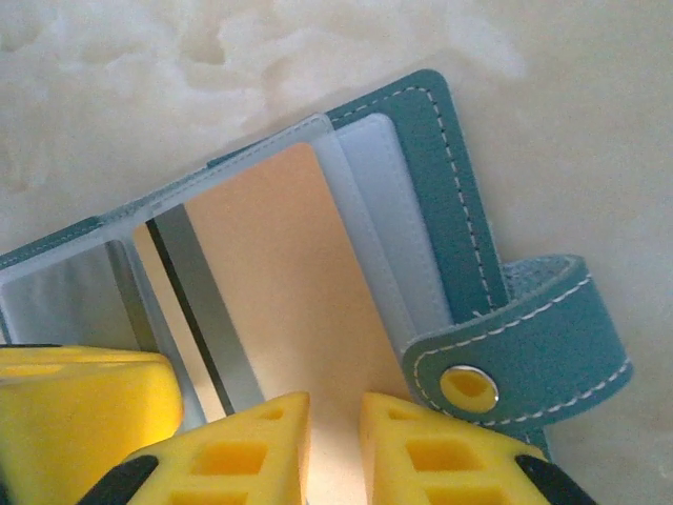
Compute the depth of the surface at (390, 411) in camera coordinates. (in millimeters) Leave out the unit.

80

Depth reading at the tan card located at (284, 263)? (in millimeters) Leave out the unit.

91

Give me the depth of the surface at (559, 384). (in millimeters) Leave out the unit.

66

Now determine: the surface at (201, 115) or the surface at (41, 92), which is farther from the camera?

surface at (41, 92)

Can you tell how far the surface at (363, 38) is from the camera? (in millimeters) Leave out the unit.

89

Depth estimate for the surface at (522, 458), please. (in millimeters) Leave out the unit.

62

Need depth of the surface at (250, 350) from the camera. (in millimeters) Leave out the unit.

97

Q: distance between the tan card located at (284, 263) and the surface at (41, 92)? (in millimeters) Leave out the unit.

103

